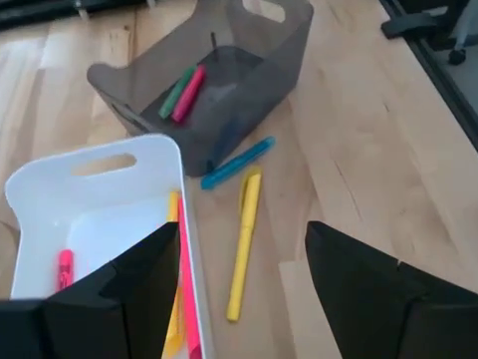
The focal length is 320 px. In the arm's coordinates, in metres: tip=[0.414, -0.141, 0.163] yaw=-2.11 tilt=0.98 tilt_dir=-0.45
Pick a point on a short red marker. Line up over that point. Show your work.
Short red marker: pixel (66, 269)
Going straight down, the gripper lands at: (260, 335)
Error right in the picture ≈ -0.167 m
Error up in the picture ≈ 0.057 m
Picture right, in the arm's axes = (cos(yaw), sin(yaw)) = (cos(-2.11), sin(-2.11)) = (-0.513, -0.858)
Picture up, in the arm's axes = (-sin(yaw), cos(yaw)) = (0.858, -0.513)
Move = error right × picture right + error up × picture up = -0.167 × (-0.513, -0.858) + 0.057 × (0.858, -0.513) = (0.135, 0.114) m
Goal = tip + move = (0.414, -0.141) + (0.135, 0.114) = (0.549, -0.027) m
Distance to move = √(0.135² + 0.114²) = 0.177 m
Lined up before moving (within 0.02 m)? 0.177 ≥ 0.02, so no
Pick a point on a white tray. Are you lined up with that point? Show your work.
White tray: pixel (95, 179)
Going straight down, the gripper lands at: (260, 335)
Error right in the picture ≈ -0.134 m
Error up in the picture ≈ 0.120 m
Picture right, in the arm's axes = (cos(yaw), sin(yaw)) = (cos(-2.11), sin(-2.11)) = (-0.513, -0.858)
Picture up, in the arm's axes = (-sin(yaw), cos(yaw)) = (0.858, -0.513)
Move = error right × picture right + error up × picture up = -0.134 × (-0.513, -0.858) + 0.120 × (0.858, -0.513) = (0.172, 0.053) m
Goal = tip + move = (0.414, -0.141) + (0.172, 0.053) = (0.586, -0.088) m
Distance to move = √(0.172² + 0.053²) = 0.180 m
Lined up (within 0.02 m)? 0.180 ≥ 0.02, so no
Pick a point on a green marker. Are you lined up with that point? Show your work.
Green marker: pixel (176, 92)
Going straight down, the gripper lands at: (260, 335)
Error right in the picture ≈ -0.074 m
Error up in the picture ≈ 0.252 m
Picture right, in the arm's axes = (cos(yaw), sin(yaw)) = (cos(-2.11), sin(-2.11)) = (-0.513, -0.858)
Picture up, in the arm's axes = (-sin(yaw), cos(yaw)) = (0.858, -0.513)
Move = error right × picture right + error up × picture up = -0.074 × (-0.513, -0.858) + 0.252 × (0.858, -0.513) = (0.254, -0.066) m
Goal = tip + move = (0.414, -0.141) + (0.254, -0.066) = (0.668, -0.207) m
Distance to move = √(0.254² + (-0.066)²) = 0.262 m
Lined up (within 0.02 m)? 0.262 ≥ 0.02, so no
